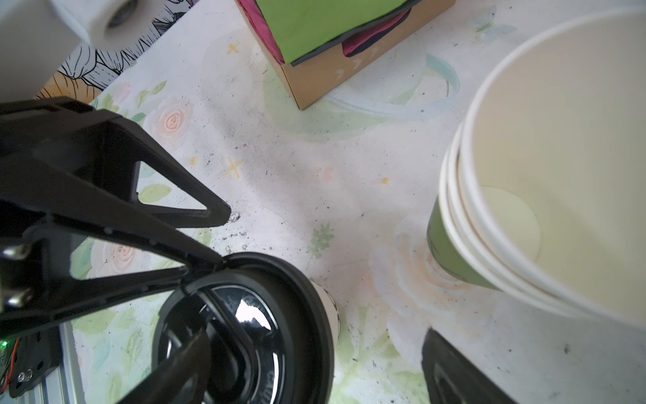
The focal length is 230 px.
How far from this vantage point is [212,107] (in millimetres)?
313

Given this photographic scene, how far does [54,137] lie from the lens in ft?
0.316

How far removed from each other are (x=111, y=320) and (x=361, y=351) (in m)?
0.290

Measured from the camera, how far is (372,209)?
0.217 m

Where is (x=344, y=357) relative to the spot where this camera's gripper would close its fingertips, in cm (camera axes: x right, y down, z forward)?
(2.5, 6.3, 9.8)

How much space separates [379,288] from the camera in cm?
19.8

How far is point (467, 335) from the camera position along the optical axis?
0.173 metres

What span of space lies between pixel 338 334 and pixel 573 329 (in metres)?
0.167

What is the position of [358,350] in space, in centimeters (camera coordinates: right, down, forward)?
(3.5, 10.7, 19.0)

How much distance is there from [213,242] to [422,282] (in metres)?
0.218

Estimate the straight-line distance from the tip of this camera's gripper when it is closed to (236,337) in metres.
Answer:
0.033

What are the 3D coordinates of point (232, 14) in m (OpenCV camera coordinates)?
(-0.132, -0.293, 0.355)

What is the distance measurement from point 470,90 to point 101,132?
29.6 cm

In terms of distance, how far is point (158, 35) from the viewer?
43.1 centimetres

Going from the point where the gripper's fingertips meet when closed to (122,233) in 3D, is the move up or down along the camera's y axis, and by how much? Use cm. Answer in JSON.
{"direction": "up", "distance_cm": 4.3}

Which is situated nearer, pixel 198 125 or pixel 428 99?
pixel 428 99

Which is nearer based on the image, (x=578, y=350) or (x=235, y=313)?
(x=235, y=313)

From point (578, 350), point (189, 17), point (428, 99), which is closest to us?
point (578, 350)

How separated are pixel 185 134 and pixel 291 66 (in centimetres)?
18.7

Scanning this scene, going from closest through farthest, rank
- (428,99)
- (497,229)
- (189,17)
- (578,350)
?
(497,229) → (578,350) → (428,99) → (189,17)

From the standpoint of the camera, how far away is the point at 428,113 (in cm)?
22.7

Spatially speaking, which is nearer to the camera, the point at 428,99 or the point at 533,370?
the point at 533,370

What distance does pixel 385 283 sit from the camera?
198 mm

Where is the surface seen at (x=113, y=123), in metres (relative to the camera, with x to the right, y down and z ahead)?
(-0.115, -0.048, 0.128)

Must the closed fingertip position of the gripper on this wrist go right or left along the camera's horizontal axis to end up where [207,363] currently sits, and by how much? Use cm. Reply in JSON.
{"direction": "left", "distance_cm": 4.2}

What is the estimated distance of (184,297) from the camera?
106 mm

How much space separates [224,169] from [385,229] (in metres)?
0.202
